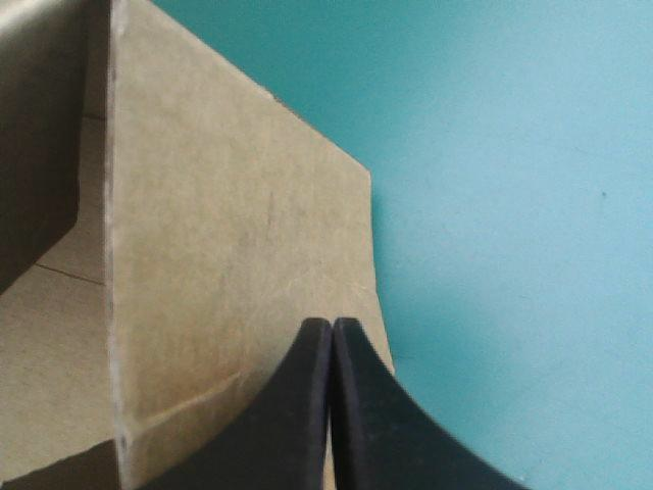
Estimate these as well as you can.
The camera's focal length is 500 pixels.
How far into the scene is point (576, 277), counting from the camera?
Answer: 25.7 centimeters.
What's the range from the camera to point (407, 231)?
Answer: 27.8 centimeters.
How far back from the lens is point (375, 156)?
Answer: 28.8 centimeters.
